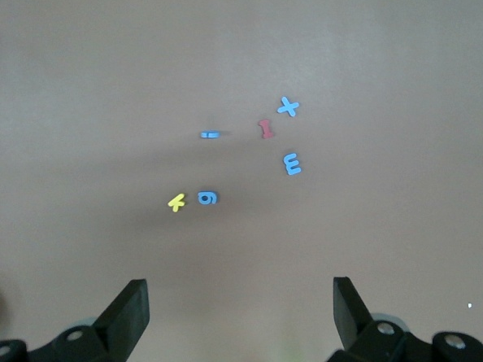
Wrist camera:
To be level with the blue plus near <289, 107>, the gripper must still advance 396 millimetres.
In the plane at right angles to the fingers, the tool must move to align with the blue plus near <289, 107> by 63 millimetres right and 119 millimetres up.
